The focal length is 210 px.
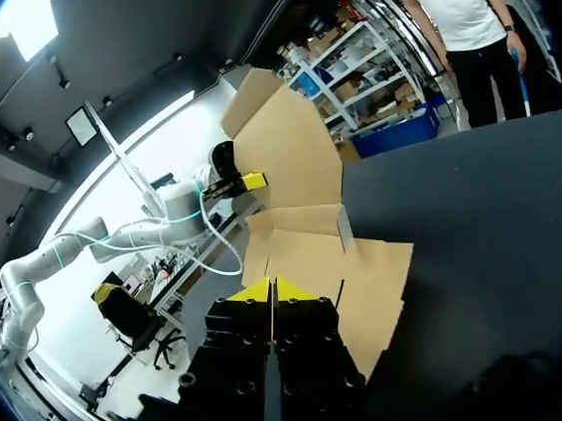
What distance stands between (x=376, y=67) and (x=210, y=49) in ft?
10.100

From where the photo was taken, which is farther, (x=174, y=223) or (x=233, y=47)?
(x=233, y=47)

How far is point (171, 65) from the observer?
2765mm

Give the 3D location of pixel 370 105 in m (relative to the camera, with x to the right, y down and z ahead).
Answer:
(1.365, -1.561, 2.657)

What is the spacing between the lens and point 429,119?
1.576 metres

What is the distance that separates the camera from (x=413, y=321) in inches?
6.43

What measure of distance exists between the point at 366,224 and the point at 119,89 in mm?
3886

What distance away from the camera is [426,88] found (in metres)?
1.690

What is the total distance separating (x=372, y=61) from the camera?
6.563ft

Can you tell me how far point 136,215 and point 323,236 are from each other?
336.2 cm

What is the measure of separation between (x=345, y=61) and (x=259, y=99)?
8.572ft

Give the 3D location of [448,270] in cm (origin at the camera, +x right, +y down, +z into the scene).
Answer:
(18.8, 6.8, 17.2)

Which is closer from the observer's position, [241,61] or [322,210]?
[322,210]

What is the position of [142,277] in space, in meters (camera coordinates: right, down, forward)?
(-2.018, 0.999, 2.467)

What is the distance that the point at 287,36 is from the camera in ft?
10.224

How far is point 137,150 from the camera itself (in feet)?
9.076

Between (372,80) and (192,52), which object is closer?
(372,80)

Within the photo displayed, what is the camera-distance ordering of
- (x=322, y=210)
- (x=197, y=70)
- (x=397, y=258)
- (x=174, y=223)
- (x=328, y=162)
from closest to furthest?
(x=397, y=258) → (x=328, y=162) → (x=322, y=210) → (x=174, y=223) → (x=197, y=70)

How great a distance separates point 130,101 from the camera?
2.521 m

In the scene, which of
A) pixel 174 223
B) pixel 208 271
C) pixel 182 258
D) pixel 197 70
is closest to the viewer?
pixel 174 223

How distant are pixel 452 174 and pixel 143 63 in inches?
151.28

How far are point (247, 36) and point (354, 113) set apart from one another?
2.332 m

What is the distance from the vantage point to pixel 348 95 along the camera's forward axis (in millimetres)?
2463
